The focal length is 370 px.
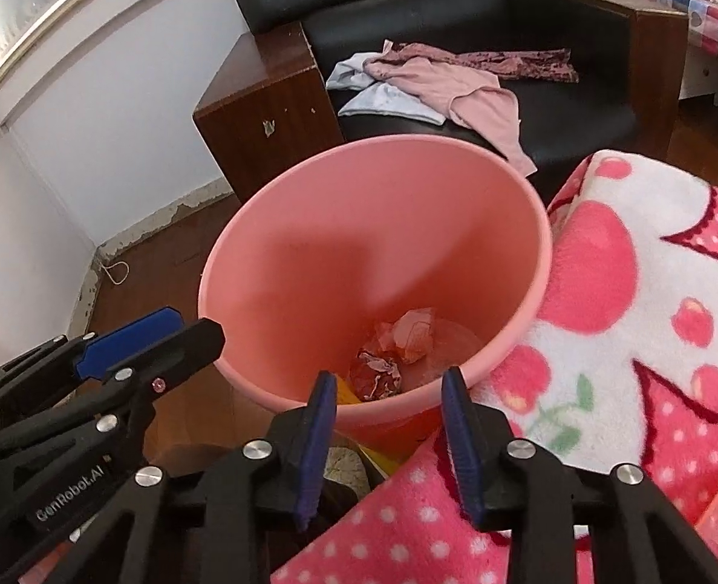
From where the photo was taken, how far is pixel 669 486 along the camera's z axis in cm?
11.3

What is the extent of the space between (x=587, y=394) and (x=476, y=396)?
5.9cm

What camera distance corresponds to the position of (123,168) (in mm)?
1166

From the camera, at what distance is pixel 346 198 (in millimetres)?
315

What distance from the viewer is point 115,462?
76 millimetres

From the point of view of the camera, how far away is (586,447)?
0.465ft

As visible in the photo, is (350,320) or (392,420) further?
(350,320)

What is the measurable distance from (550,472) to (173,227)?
1536 millimetres

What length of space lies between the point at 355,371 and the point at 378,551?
0.26 m

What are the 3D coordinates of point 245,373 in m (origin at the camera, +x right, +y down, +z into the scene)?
(-0.065, 0.046, 0.204)

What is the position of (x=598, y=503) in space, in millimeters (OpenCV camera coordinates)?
(50, 46, 58)

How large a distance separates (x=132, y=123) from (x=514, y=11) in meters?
1.26

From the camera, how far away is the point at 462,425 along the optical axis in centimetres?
8.8

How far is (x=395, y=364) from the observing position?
38.8cm

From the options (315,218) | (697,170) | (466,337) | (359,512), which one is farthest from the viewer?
(697,170)

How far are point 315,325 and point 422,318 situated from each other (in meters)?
0.12

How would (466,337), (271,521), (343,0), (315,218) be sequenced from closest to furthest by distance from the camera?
1. (271,521)
2. (315,218)
3. (466,337)
4. (343,0)

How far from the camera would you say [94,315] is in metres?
1.21

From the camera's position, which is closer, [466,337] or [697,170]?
[466,337]

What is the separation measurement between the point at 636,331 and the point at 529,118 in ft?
1.65

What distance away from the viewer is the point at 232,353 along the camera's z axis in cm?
21.6

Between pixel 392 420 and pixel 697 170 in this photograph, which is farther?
pixel 697 170

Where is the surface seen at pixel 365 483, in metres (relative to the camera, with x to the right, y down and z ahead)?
(0.006, 0.321, 0.567)
